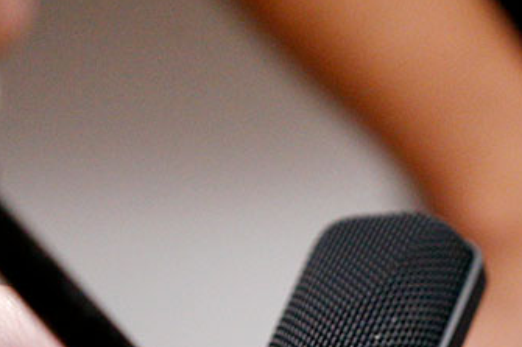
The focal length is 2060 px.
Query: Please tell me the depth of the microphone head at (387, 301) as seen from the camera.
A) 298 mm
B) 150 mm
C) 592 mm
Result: C) 592 mm
